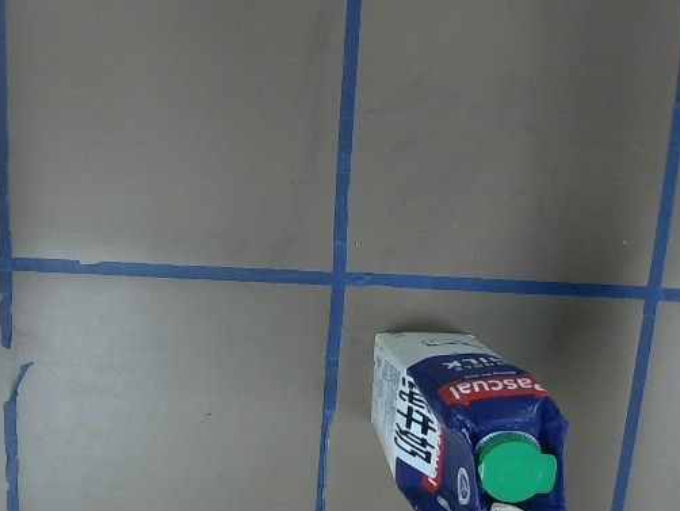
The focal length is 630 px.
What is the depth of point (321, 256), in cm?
46.5
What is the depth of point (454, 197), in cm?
45.8
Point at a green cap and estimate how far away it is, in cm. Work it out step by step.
Position in the image: (516, 471)
Edges: (480, 477), (552, 456)
Span in pixels = sqrt((552 - 480)^2 + (477 - 456)^2) = 75 px
Real span: about 3.5 cm
Depth = focal length * real span / span in pixels = 630 * 3.5 / 75 = 29.4 cm
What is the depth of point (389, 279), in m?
0.47
